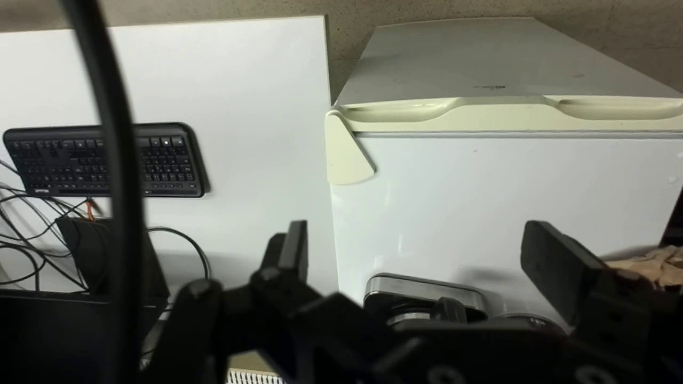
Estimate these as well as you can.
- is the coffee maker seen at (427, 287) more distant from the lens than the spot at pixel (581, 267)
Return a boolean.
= true
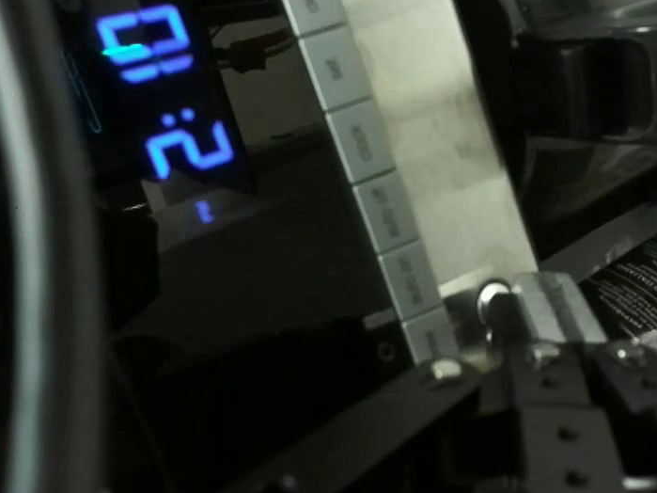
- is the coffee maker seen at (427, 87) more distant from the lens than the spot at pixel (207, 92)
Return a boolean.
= true
